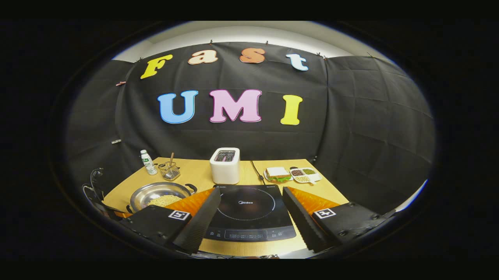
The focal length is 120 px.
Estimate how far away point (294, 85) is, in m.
0.682
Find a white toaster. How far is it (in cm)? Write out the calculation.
Pixel: (224, 160)
Opposite edges: (210, 165), (239, 165)
Span in the image = 239 - 210 = 29 px
Real span ≈ 12.0 cm
Depth = focal length × real span / span in the image = 120 × 12.0 / 29 = 49.7 cm
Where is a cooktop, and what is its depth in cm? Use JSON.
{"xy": [253, 223], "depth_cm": 27.4}
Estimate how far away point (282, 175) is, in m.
0.535
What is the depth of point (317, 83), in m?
0.673
